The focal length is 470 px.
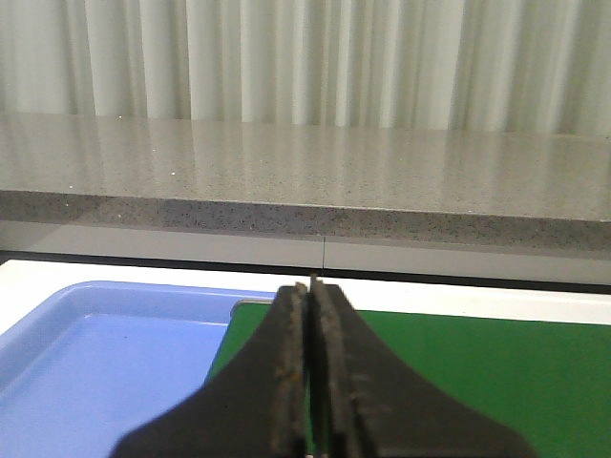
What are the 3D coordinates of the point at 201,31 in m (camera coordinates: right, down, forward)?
(-0.241, -0.406, 1.088)

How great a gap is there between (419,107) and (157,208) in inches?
27.88

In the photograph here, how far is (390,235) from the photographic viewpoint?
0.57 meters

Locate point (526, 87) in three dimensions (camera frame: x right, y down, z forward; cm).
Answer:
(48.5, -26.6, 104.0)

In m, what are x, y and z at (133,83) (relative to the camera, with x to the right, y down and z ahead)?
(-0.429, -0.308, 1.167)

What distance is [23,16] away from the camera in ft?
3.60

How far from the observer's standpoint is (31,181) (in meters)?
0.63

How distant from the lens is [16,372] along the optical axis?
40.8cm

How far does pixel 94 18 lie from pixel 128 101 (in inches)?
7.78

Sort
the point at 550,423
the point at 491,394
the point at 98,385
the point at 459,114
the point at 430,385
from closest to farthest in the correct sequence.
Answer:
the point at 430,385
the point at 550,423
the point at 491,394
the point at 98,385
the point at 459,114

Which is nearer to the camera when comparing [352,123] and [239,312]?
[239,312]

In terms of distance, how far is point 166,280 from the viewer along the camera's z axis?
0.58 meters

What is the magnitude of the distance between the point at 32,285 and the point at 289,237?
1.015 ft

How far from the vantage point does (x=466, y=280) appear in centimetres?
59.2

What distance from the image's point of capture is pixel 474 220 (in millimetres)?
554

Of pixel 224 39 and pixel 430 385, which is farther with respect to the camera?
pixel 224 39

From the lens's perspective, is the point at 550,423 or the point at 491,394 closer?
the point at 550,423

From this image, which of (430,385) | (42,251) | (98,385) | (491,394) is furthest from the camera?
(42,251)

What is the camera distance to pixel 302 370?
0.09 metres

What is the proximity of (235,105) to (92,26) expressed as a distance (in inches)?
14.45

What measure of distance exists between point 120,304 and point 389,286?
308 mm

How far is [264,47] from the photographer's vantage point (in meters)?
1.09

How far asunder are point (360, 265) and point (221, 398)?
0.54 metres
